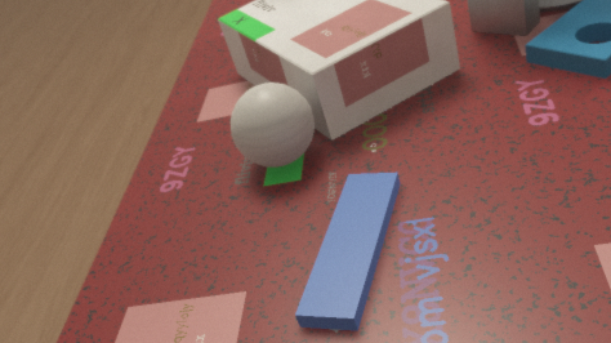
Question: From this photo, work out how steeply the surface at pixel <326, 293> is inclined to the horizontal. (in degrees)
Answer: 0

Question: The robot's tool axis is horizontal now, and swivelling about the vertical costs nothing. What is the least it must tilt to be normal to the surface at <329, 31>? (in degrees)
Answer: 90

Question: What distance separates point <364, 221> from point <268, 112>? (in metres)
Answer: 0.073

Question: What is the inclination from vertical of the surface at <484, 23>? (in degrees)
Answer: 0

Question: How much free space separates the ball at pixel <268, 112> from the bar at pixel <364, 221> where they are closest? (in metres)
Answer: 0.030

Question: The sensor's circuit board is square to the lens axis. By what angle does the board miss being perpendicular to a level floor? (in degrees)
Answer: 34

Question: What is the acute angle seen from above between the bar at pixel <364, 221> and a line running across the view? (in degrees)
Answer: 73

